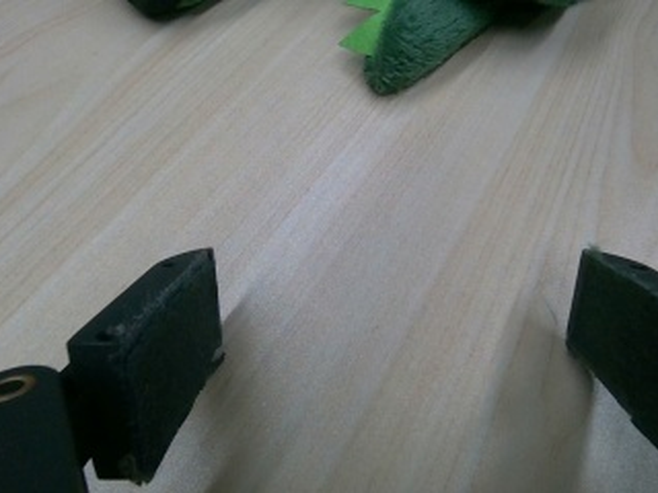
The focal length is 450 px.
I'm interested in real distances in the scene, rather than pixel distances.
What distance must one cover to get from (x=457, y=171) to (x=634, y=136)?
56mm

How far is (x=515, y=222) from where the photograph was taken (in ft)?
0.377

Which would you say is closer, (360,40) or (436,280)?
(436,280)

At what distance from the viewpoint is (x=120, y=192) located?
0.126m

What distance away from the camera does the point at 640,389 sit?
71mm

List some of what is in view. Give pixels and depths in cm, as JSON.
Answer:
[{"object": "toy", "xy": [424, 40], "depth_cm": 13.1}]

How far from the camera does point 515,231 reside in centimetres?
11.4

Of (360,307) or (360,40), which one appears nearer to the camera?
(360,307)

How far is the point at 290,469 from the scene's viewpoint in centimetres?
9.1

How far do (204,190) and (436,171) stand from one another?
6.5 centimetres

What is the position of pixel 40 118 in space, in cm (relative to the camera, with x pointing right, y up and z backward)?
(-8.8, 3.9, -14.1)

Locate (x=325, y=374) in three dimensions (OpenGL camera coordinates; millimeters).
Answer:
(-1, -29, -100)

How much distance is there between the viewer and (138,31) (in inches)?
6.24

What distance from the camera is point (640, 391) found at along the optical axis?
71 mm

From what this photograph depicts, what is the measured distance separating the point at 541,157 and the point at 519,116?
0.016m

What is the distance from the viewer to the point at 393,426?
0.308ft

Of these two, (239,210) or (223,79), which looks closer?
(239,210)

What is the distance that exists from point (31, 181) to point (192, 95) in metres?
0.052
